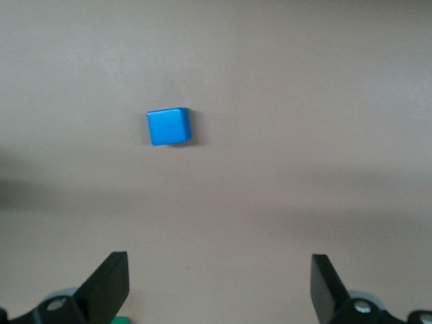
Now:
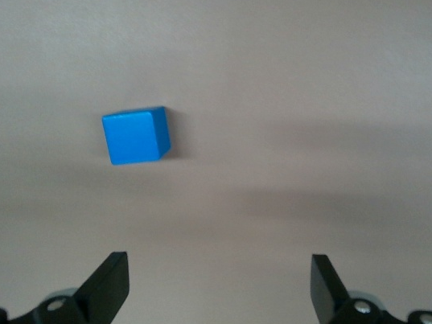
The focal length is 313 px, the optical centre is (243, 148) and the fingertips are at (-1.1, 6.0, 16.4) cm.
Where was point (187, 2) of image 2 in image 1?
[203, 36]
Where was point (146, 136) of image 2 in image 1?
[176, 125]
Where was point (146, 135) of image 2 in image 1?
[176, 125]
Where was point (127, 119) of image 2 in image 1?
[164, 113]
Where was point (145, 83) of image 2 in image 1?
[174, 91]
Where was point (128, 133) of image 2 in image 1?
[164, 123]
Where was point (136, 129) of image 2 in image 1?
[170, 120]
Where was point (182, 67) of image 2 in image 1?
[200, 81]
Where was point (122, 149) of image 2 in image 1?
[160, 134]
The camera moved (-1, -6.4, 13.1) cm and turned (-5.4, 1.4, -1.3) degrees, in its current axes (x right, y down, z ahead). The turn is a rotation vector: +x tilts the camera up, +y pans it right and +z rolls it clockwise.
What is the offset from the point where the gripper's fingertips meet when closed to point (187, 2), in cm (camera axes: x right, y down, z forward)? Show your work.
Match in image 1: (203, 36)
Lens distortion: small
With the camera's turn undone = (203, 36) rotated by (5.4, -1.4, 1.3) degrees = (196, 0)
Parallax in x = 196 - 187 = 9 px, too small to triangulate
Depth ≈ 31.2 cm
Right of the camera ≈ -5.6 cm
Down from the camera ≈ -14.8 cm
Offset = (right, down, depth) - fingertips = (-5.6, -14.8, 31.2) - (-1.1, 6.0, 16.4) = (-4.5, -20.8, 14.8) cm
Would closing now pinch that exact spot? no
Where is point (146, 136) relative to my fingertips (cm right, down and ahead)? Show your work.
Match in image 1: (176, 125)
Lens distortion: small
With the camera's turn undone = (176, 125) rotated by (5.4, -1.4, 1.3) degrees = (168, 93)
Parallax in y = 93 - 136 = -43 px
Pixels from centre = 93 - 148 = -55 px
Depth = (focal length × move down - pixels from centre × move ahead) / parallax = (313 × (-6.4) - (-55) × 13.1) / (-43) = (-2003.2 - (-720.5)) / (-43) = -1282.7 / (-43) = 29.8 cm
Right of the camera = (x - centre x) × depth / focal length = (146 - 243) × 29.8 / 313 = -9.2 cm
Down from the camera = (y - centre y) × depth / focal length = (136 - 148) × 29.8 / 313 = -1.1 cm
Offset = (right, down, depth) - fingertips = (-9.2, -1.1, 29.8) - (-1.1, 6.0, 16.4) = (-8.1, -7.1, 13.4) cm
Would closing now pinch that exact spot? no
